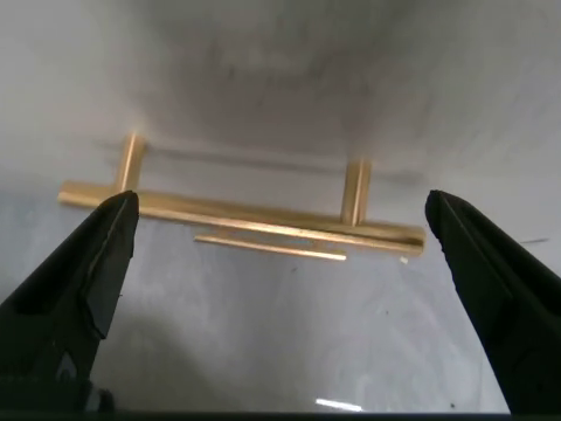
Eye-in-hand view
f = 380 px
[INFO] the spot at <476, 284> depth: 10.2 cm
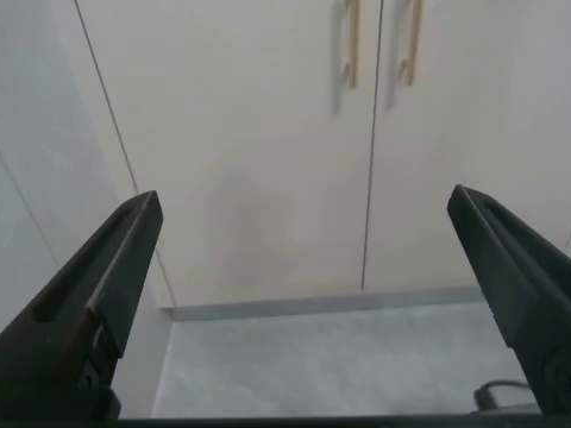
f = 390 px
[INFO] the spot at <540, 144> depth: 65.6 cm
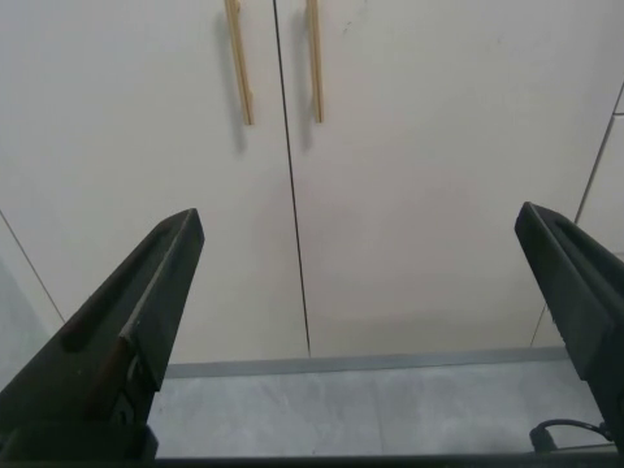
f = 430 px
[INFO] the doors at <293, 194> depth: 56.1 cm
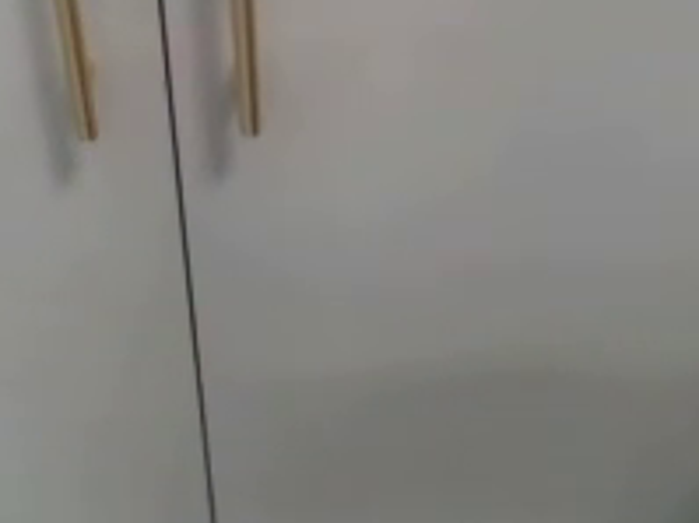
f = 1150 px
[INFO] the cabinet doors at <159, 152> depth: 58.1 cm
